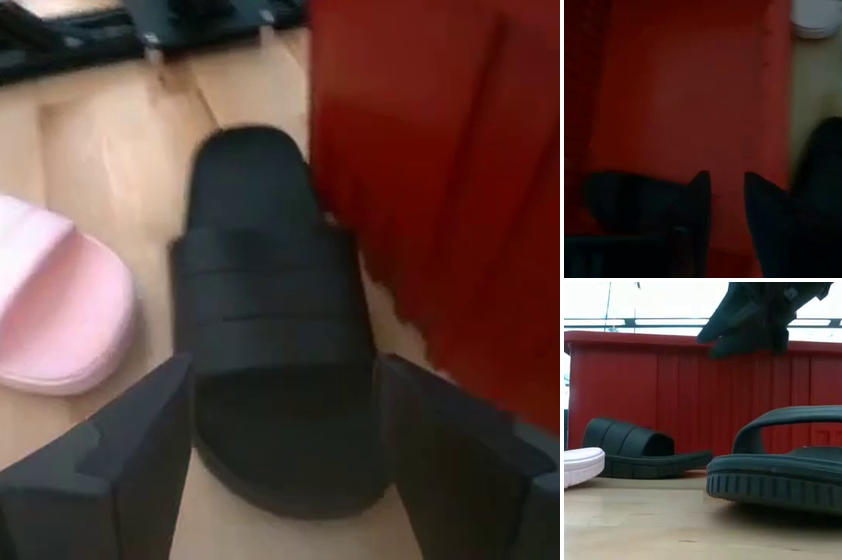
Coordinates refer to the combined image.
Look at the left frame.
Determine whether the gripper is lined up with the ribbed black slide located at [271, 296] to a tolerance of 0.024 metres. -> No.
